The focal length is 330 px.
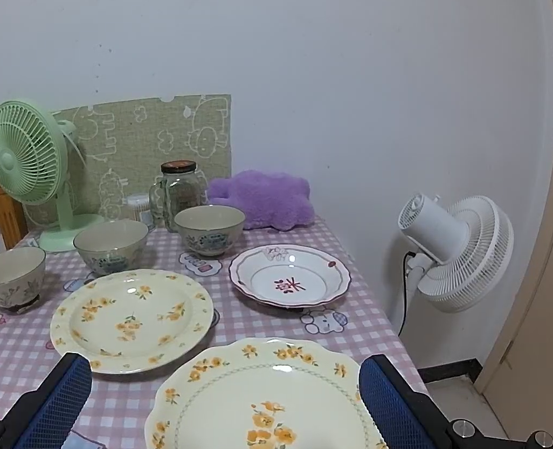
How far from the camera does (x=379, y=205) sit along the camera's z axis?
829mm

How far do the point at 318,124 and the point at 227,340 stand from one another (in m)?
0.536

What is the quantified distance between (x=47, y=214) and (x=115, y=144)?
0.877ft

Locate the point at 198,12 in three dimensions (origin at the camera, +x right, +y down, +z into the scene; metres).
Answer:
(-0.147, -0.465, 0.600)

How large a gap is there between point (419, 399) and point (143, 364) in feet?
0.927

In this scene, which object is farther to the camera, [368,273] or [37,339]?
[368,273]

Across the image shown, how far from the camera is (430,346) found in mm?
1092

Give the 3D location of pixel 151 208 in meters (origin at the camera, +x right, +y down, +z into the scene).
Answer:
(-0.256, -0.037, 0.654)

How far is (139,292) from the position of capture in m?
0.428

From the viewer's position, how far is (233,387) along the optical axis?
0.294 m

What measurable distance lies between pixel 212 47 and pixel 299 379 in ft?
2.131

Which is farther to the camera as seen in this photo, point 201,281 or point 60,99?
point 60,99

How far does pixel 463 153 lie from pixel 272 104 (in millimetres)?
544

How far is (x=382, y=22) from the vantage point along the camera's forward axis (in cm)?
66.1

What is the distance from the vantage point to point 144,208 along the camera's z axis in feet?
2.108

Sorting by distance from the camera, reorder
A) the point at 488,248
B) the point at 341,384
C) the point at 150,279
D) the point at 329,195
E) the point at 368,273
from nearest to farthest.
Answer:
the point at 341,384, the point at 150,279, the point at 488,248, the point at 329,195, the point at 368,273

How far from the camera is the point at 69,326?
1.058 feet

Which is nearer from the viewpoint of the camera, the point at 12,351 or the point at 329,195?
the point at 12,351

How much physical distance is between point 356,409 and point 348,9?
2.520 feet

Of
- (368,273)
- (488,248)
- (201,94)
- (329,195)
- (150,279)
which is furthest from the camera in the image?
(368,273)

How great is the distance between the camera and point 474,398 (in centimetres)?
107.4

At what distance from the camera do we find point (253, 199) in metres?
0.677

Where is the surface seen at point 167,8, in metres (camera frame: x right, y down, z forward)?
(-0.211, -0.478, 0.584)
